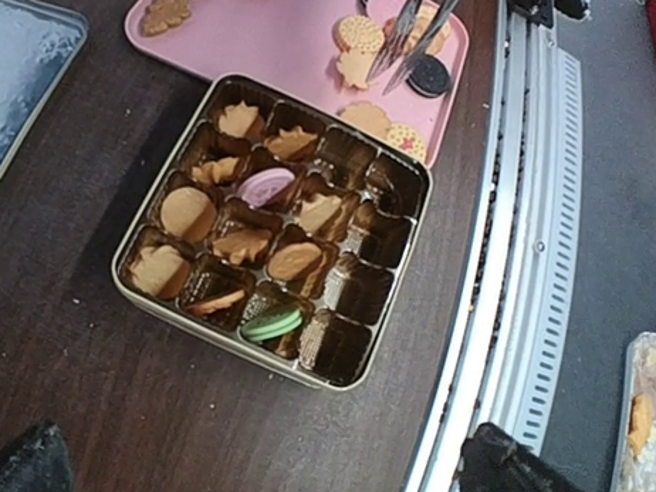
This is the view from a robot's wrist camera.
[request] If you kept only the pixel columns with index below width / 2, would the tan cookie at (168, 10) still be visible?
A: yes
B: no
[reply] A: yes
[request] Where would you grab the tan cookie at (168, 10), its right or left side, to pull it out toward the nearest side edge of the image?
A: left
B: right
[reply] A: left
